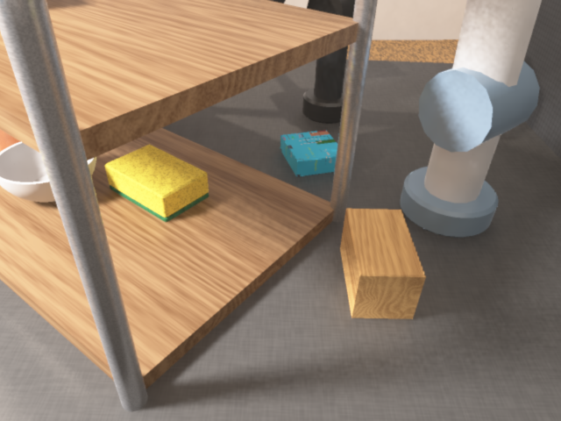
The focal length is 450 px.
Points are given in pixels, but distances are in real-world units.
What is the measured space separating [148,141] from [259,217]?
23.5cm

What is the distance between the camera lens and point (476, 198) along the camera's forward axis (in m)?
0.524

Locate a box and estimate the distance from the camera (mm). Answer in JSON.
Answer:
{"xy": [309, 152], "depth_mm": 619}

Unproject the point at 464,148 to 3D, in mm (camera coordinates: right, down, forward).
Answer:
(186, -63, 458)

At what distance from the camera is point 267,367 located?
37.6 cm

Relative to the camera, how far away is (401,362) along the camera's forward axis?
384 mm

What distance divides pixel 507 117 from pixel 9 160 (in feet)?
1.799

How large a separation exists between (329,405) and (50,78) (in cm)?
29.4

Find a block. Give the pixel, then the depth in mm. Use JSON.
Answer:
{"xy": [380, 264], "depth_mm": 397}

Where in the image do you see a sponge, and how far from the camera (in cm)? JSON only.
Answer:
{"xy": [158, 181], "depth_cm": 49.9}

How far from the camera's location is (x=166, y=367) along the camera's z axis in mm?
368

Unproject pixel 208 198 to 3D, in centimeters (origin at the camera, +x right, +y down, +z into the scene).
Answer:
(-8.6, -1.4, 53.7)

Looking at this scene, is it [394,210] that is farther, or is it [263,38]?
[394,210]

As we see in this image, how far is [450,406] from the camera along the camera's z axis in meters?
0.354

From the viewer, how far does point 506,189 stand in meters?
0.605

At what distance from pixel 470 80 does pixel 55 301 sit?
1.417 feet

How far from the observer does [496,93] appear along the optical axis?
1.395 ft

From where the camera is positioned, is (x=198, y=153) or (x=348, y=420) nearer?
(x=348, y=420)

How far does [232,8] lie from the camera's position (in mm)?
430

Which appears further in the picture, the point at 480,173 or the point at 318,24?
the point at 480,173
